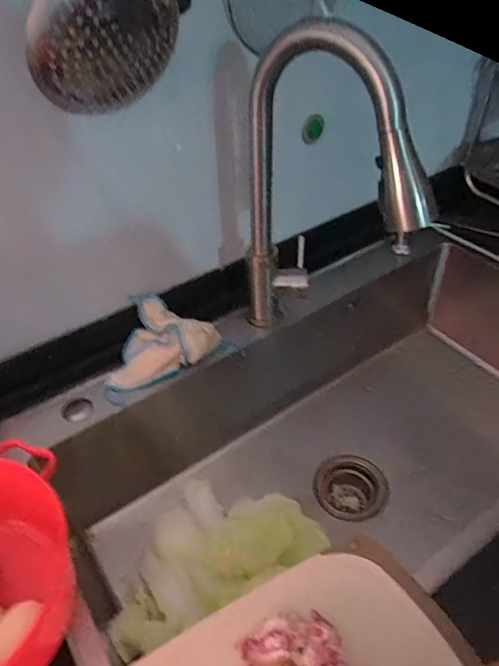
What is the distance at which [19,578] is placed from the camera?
0.452m

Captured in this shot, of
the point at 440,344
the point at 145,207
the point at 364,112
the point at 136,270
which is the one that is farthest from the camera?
the point at 440,344

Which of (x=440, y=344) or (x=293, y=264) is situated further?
(x=440, y=344)

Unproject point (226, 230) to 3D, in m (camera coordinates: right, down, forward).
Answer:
(-0.033, -0.149, 0.723)

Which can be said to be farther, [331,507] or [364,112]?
[331,507]

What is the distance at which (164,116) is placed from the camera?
2.284ft

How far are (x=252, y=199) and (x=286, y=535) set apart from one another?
0.413 metres

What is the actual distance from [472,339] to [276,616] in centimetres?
74.2

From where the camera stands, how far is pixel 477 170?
0.971 metres

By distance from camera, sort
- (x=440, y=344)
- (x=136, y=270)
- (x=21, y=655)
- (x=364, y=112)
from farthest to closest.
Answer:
(x=440, y=344) > (x=136, y=270) > (x=364, y=112) > (x=21, y=655)

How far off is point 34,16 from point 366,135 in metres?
0.384

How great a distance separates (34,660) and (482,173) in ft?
3.361

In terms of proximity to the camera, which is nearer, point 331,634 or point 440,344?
point 331,634

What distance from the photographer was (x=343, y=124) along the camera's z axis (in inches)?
25.38

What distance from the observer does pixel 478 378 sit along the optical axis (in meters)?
0.912

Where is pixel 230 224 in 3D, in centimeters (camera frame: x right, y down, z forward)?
(-2.7, -15.4, 70.9)

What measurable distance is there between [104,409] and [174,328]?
0.138 meters

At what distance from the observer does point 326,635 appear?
405mm

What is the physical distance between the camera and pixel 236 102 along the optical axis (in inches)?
22.88

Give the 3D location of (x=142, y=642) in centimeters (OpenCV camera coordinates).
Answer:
(-11.3, 32.9, 53.1)

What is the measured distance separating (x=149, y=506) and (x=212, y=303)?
0.306m

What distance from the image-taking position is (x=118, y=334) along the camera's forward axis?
681mm

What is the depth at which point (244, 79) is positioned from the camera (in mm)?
560
